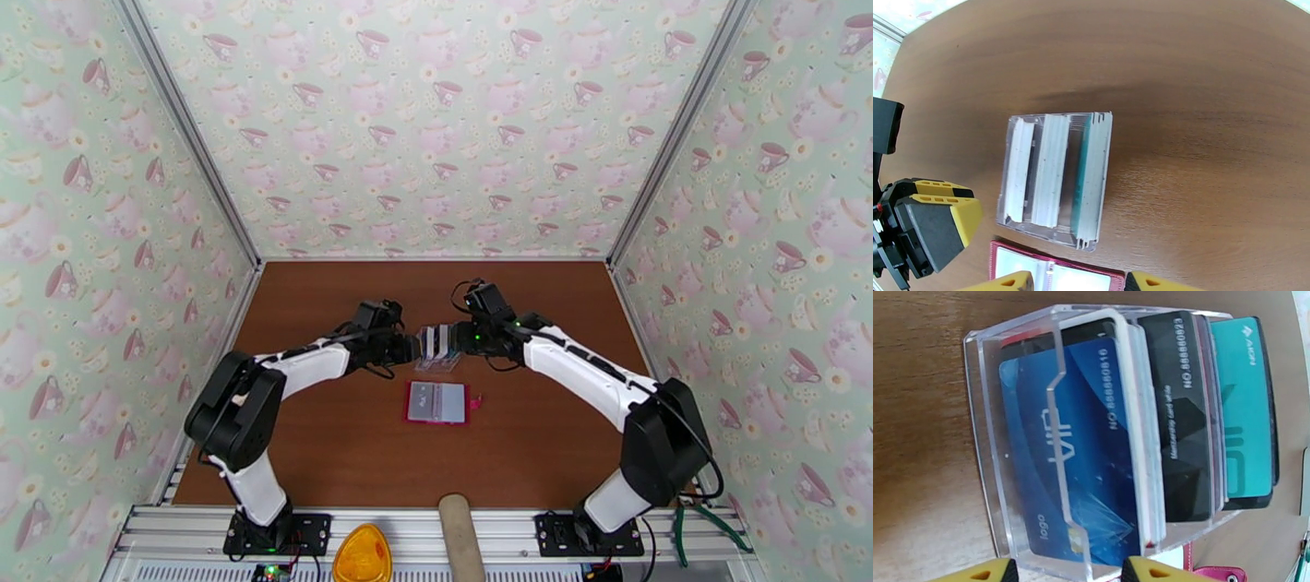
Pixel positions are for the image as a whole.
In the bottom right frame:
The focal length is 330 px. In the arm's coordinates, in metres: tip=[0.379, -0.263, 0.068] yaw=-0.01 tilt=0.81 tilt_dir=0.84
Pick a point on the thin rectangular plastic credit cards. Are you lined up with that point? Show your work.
Thin rectangular plastic credit cards: at (1131, 486)
Spot straight below the gripper: (1015, 529)
Error right in the picture ≈ 0.021 m
Error up in the picture ≈ 0.023 m
Picture right, in the arm's axes = (cos(yaw), sin(yaw)) = (cos(-0.01), sin(-0.01)) = (1.000, -0.010)
Picture up, in the arm's axes = (-sin(yaw), cos(yaw)) = (0.010, 1.000)
Move = error right × picture right + error up × picture up = 0.021 × (1.000, -0.010) + 0.023 × (0.010, 1.000) = (0.021, 0.023) m
Target = tip + move = (0.379, -0.263) + (0.021, 0.023) = (0.400, -0.240) m
Distance to move = √(0.021² + 0.023²) = 0.031 m
Lined up (within 0.02 m)? 0.031 ≥ 0.02, so no
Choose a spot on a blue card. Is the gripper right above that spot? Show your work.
Blue card: at (1081, 456)
Spot straight below the gripper: (1015, 529)
Error right in the picture ≈ 0.010 m
Error up in the picture ≈ 0.033 m
Picture right, in the arm's axes = (cos(yaw), sin(yaw)) = (cos(-0.01), sin(-0.01)) = (1.000, -0.010)
Picture up, in the arm's axes = (-sin(yaw), cos(yaw)) = (0.010, 1.000)
Move = error right × picture right + error up × picture up = 0.010 × (1.000, -0.010) + 0.033 × (0.010, 1.000) = (0.010, 0.033) m
Target = tip + move = (0.379, -0.263) + (0.010, 0.033) = (0.389, -0.230) m
Distance to move = √(0.010² + 0.033²) = 0.034 m
Lined up (within 0.02 m)? 0.034 ≥ 0.02, so no
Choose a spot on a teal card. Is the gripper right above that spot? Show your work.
Teal card: at (1243, 417)
Spot straight below the gripper: (1015, 529)
Error right in the picture ≈ 0.081 m
Error up in the picture ≈ 0.047 m
Picture right, in the arm's axes = (cos(yaw), sin(yaw)) = (cos(-0.01), sin(-0.01)) = (1.000, -0.010)
Picture up, in the arm's axes = (-sin(yaw), cos(yaw)) = (0.010, 1.000)
Move = error right × picture right + error up × picture up = 0.081 × (1.000, -0.010) + 0.047 × (0.010, 1.000) = (0.081, 0.046) m
Target = tip + move = (0.379, -0.263) + (0.081, 0.046) = (0.460, -0.217) m
Distance to move = √(0.081² + 0.046²) = 0.093 m
Lined up (within 0.02 m)? 0.093 ≥ 0.02, so no
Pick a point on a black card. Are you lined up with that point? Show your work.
Black card: at (1181, 425)
Spot straight below the gripper: (1015, 529)
Error right in the picture ≈ 0.042 m
Error up in the picture ≈ 0.043 m
Picture right, in the arm's axes = (cos(yaw), sin(yaw)) = (cos(-0.01), sin(-0.01)) = (1.000, -0.010)
Picture up, in the arm's axes = (-sin(yaw), cos(yaw)) = (0.010, 1.000)
Move = error right × picture right + error up × picture up = 0.042 × (1.000, -0.010) + 0.043 × (0.010, 1.000) = (0.042, 0.043) m
Target = tip + move = (0.379, -0.263) + (0.042, 0.043) = (0.421, -0.220) m
Distance to move = √(0.042² + 0.043²) = 0.060 m
Lined up (within 0.02 m)? 0.060 ≥ 0.02, so no
